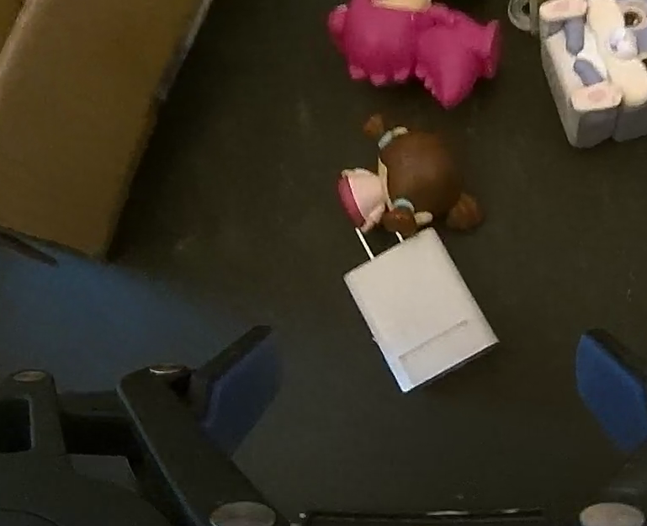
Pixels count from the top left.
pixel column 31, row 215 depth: 22cm
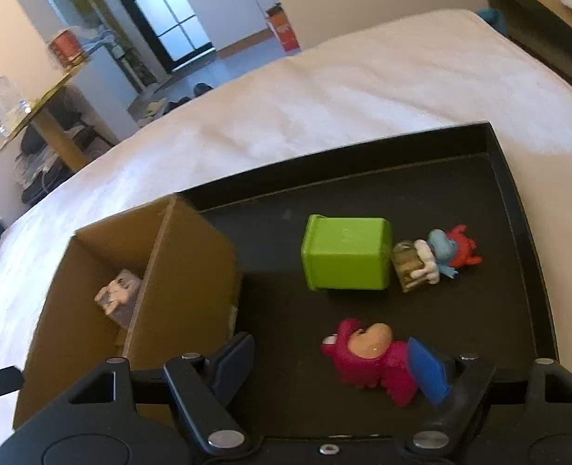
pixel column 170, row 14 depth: 273cm
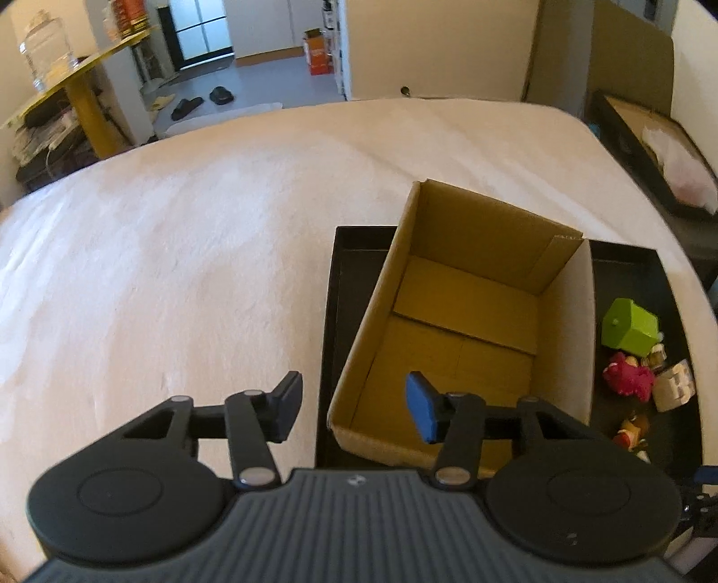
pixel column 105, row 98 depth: 103cm
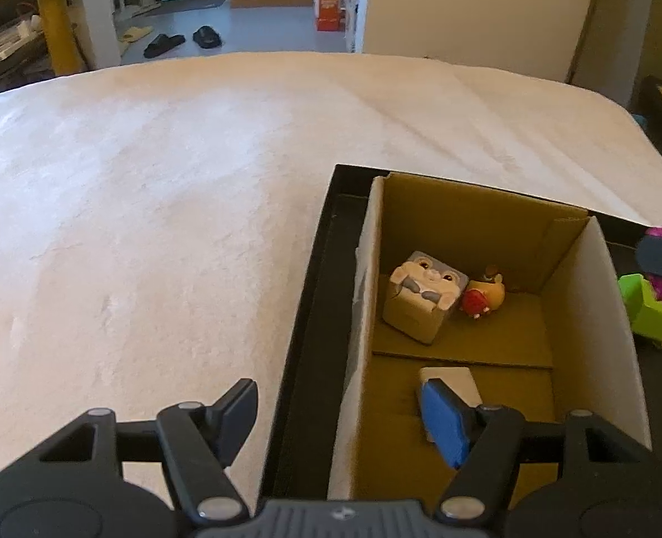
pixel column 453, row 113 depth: 53cm
